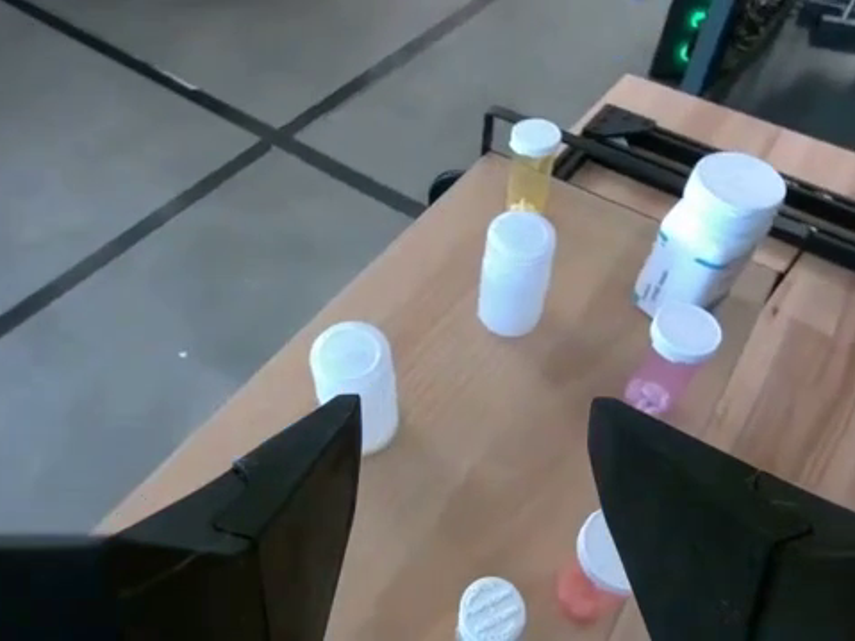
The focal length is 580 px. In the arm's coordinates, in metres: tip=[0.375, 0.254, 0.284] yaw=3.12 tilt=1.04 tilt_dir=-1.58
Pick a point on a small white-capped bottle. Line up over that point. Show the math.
Small white-capped bottle: at (491, 606)
Going straight down, the gripper lands at: (468, 614)
Offset right in the picture: about 0.004 m
Offset up in the picture: about -0.013 m
Picture right, in the arm's axes = (cos(yaw), sin(yaw)) = (cos(3.12), sin(3.12)) = (-1.000, 0.022)
Picture up, in the arm's axes = (-sin(yaw), cos(yaw)) = (-0.022, -1.000)
Move = offset right * picture right + offset up * picture up = 0.004 * (-1.000, 0.022) + (-0.013) * (-0.022, -1.000) = (-0.004, 0.013) m
Goal = tip + move = (0.375, 0.254) + (-0.004, 0.013) = (0.371, 0.267) m
Length of the move = sqrt((-0.004)^2 + 0.013^2) = 0.014 m
Lined up before moving (within 0.02 m)? 0.014 < 0.02, so yes
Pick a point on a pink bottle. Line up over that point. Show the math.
Pink bottle: at (686, 334)
Going straight down, the gripper lands at: (468, 614)
Offset right in the picture: about 0.088 m
Offset up in the picture: about 0.089 m
Picture right, in the arm's axes = (cos(yaw), sin(yaw)) = (cos(3.12), sin(3.12)) = (-1.000, 0.022)
Picture up, in the arm's axes = (-sin(yaw), cos(yaw)) = (-0.022, -1.000)
Move = offset right * picture right + offset up * picture up = 0.088 * (-1.000, 0.022) + 0.089 * (-0.022, -1.000) = (-0.090, -0.087) m
Goal = tip + move = (0.375, 0.254) + (-0.090, -0.087) = (0.285, 0.167) m
Length of the move = sqrt((-0.090)^2 + (-0.087)^2) = 0.125 m
Lined up before moving (within 0.02 m)? 0.125 >= 0.02, so no
